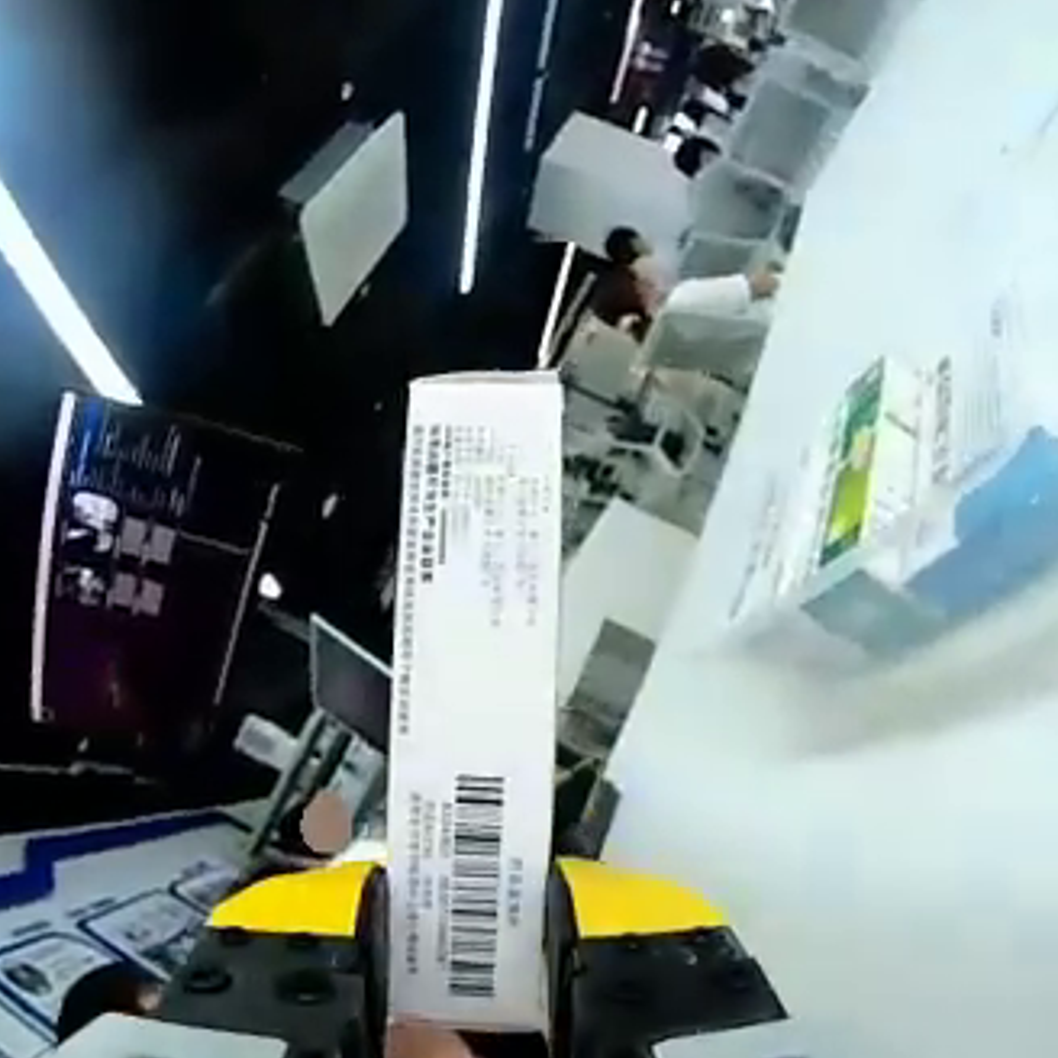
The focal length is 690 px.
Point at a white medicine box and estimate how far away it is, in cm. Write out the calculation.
Position in the image: (479, 714)
Edge pixels: (392, 700), (557, 703)
Size in the image = sqrt((557 - 392)^2 + (703 - 700)^2) = 165 px
Physical size ≈ 2.8 cm
Depth = focal length * physical size / size in the image = 690 * 2.8 / 165 = 11.7 cm
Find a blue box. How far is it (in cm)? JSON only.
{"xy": [991, 520], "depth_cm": 17.8}
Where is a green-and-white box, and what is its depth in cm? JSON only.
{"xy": [856, 462], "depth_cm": 26.6}
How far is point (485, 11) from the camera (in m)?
3.172
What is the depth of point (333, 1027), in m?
0.063
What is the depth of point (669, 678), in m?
0.621
